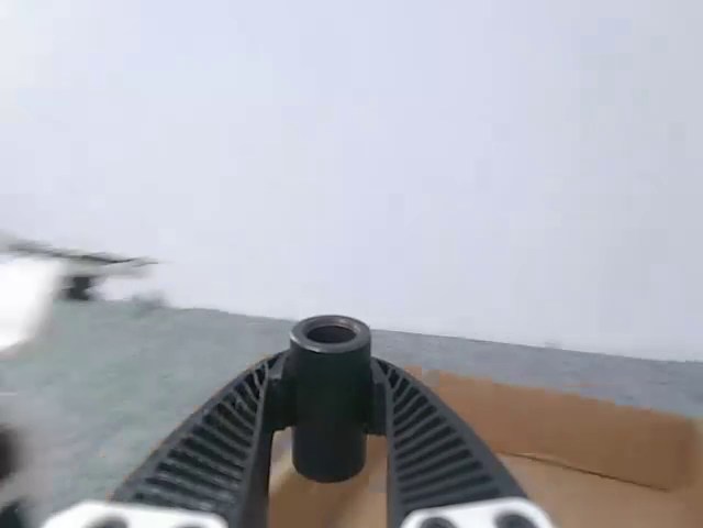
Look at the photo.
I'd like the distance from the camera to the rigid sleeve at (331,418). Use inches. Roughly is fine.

4 inches

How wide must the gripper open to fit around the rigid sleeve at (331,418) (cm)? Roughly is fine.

2 centimetres

